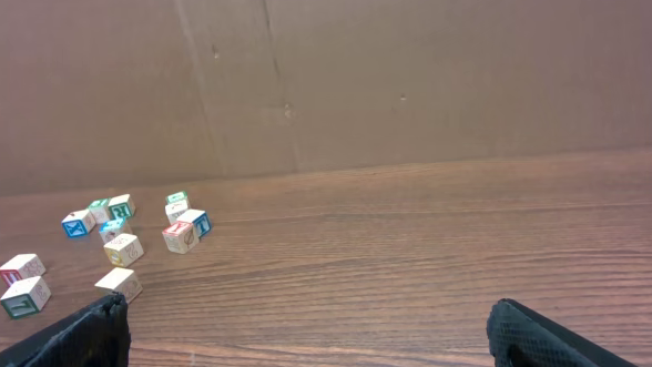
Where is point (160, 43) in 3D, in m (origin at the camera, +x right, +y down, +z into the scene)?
(-0.277, -0.233, 0.590)

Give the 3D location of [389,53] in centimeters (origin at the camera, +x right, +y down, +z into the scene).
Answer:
(9.6, -19.6, 54.4)

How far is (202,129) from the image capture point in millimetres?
649

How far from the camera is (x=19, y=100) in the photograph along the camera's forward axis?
70.3cm

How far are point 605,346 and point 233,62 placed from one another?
574mm

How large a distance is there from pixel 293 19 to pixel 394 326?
1.476ft

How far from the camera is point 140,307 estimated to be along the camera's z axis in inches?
15.06

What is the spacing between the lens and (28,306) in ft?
1.29

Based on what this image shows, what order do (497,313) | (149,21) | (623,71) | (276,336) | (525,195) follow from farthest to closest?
(149,21) → (623,71) → (525,195) → (276,336) → (497,313)

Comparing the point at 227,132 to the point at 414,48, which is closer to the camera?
the point at 414,48

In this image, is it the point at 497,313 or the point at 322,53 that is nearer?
the point at 497,313

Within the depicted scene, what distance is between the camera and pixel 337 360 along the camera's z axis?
0.949 feet

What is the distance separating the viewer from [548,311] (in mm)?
304

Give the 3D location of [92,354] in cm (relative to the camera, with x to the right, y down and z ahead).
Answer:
(-5.0, 3.7, 7.5)

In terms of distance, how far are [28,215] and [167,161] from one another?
278mm

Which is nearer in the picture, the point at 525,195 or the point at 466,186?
the point at 525,195

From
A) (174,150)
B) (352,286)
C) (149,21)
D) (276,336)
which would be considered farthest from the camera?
(174,150)

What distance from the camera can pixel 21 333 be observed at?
37.1 cm

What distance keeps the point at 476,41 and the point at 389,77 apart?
0.427ft

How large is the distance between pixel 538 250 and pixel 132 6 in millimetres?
670

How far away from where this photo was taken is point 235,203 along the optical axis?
57.6cm

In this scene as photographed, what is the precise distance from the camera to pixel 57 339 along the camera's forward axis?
0.223ft

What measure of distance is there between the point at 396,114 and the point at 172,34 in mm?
388
